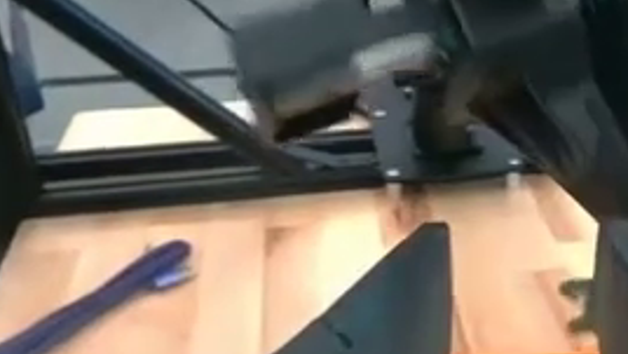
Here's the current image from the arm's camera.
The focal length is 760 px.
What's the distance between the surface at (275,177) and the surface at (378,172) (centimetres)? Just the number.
8.9
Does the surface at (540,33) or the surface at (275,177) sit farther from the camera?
surface at (275,177)
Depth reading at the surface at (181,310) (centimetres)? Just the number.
57.2
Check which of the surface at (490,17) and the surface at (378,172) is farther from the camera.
surface at (378,172)
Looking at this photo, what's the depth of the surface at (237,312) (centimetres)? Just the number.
56.6
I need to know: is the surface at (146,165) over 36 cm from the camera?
yep
